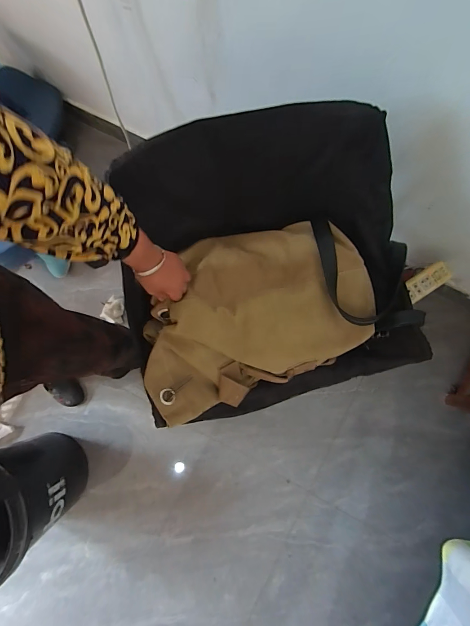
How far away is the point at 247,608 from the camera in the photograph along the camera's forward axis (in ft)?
3.266

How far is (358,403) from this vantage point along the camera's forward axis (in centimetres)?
105.6

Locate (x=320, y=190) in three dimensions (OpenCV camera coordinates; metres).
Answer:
(0.164, -0.235, 0.600)

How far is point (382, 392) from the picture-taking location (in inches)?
41.18

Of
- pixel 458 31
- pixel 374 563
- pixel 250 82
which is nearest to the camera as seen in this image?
pixel 458 31

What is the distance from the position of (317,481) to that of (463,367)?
1.991 feet

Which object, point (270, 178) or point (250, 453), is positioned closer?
point (270, 178)

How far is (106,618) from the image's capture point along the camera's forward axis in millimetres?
1000

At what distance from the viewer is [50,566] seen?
103.8 centimetres

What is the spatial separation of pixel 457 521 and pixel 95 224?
1.340 m

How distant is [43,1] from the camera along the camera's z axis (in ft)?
2.535

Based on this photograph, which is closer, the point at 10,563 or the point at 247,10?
the point at 247,10

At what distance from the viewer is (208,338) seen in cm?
60.5

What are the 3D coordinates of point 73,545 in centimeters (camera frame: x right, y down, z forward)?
(-53.8, 77.2, 103.6)

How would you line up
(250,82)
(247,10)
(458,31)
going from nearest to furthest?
1. (458,31)
2. (247,10)
3. (250,82)

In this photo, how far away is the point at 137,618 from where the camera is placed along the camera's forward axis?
1.004 metres

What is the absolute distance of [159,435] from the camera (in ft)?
3.431

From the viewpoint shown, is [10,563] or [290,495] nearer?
[10,563]

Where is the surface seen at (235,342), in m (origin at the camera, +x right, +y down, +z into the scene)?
(0.000, 0.057, 0.606)

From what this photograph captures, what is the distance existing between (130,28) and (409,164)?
0.691m

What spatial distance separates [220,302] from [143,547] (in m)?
0.938

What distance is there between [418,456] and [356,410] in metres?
0.251

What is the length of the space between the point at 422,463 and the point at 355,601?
484 mm
